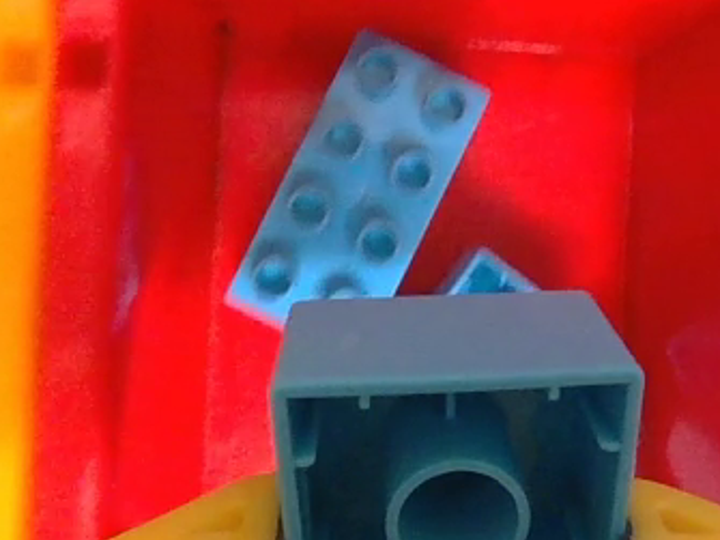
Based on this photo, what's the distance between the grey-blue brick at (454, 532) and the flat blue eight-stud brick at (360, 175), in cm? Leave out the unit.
10.5
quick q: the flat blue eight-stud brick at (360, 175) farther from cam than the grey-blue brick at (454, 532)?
yes
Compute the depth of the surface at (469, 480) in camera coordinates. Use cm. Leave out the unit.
8.4
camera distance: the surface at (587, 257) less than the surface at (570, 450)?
no
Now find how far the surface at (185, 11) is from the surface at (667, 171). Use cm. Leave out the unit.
10.4
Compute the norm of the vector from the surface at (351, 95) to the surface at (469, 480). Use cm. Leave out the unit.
10.8
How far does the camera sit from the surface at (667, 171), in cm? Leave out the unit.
17.6
